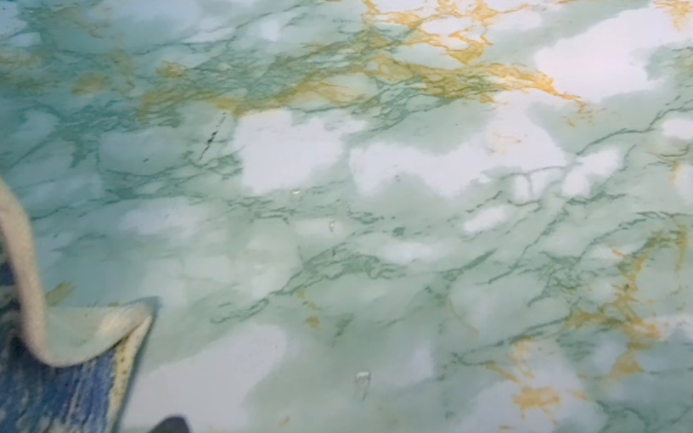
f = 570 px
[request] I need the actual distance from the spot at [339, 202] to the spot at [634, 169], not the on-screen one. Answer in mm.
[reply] roughly 115 mm
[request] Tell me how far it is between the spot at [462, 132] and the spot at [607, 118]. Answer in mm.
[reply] roughly 62 mm
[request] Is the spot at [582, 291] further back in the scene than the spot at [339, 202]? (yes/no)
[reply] no
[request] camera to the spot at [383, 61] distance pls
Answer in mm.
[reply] roughly 259 mm
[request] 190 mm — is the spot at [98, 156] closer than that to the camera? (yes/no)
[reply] no
